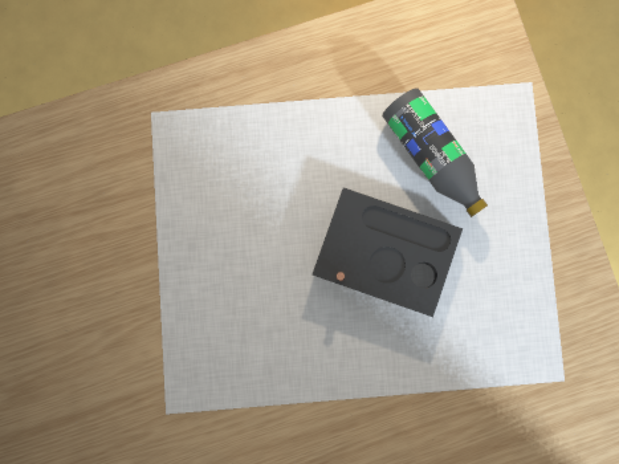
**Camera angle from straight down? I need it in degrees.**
8 deg

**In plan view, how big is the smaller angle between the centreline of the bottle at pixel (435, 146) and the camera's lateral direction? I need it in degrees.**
55 deg

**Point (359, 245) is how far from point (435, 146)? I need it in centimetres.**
17.5 cm

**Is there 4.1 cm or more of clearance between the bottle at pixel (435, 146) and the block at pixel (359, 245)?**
No

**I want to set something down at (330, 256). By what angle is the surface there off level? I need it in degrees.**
0 deg

